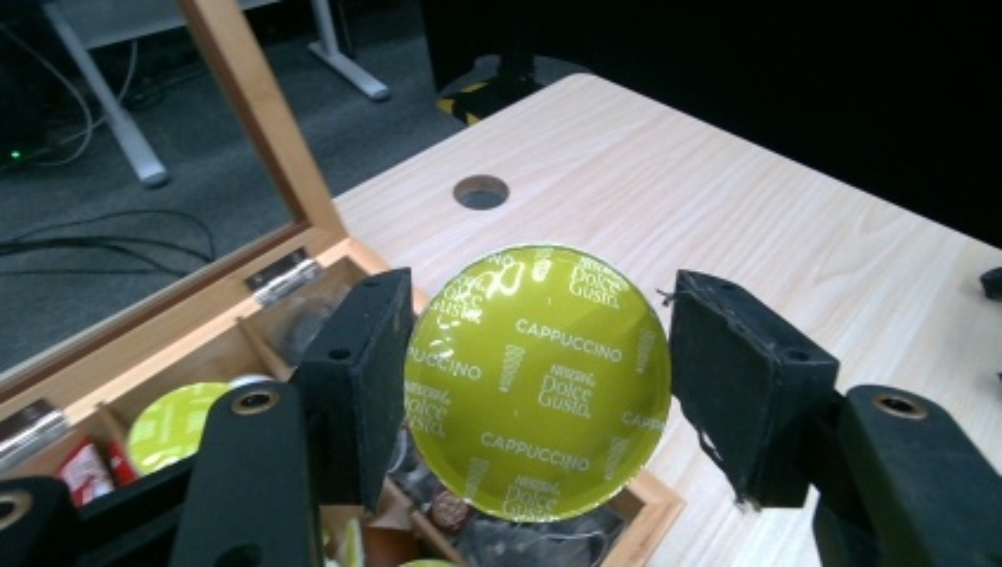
Which border of the frame, right or left, lies furthest from the box located at (190, 336)?
Right
If a hand at the photo's centre reaches for the box located at (190, 336), does it go left or right?
Left
